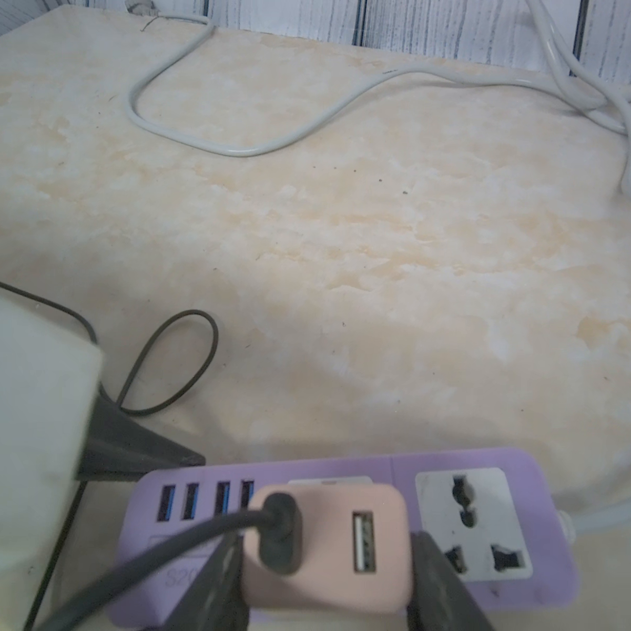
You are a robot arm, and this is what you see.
1. Looking at a see-through print of this image from behind, is the power strip @ [476, 494] to the left or right of the pale pink plug adapter @ [354, 574]?
Left
2. Which of the power strip @ [476, 494] or the pale pink plug adapter @ [354, 574] could the wrist camera touch with a shorter straight move?
The pale pink plug adapter
3. After the power strip @ [476, 494] and the pale pink plug adapter @ [354, 574] trade places, the power strip @ [476, 494] ends up on which side of where it started in the image, right or left?
Left
4. Stretching a string straight from the camera to each, which of the pale pink plug adapter @ [354, 574] or the power strip @ [476, 494] needs less string?
The pale pink plug adapter
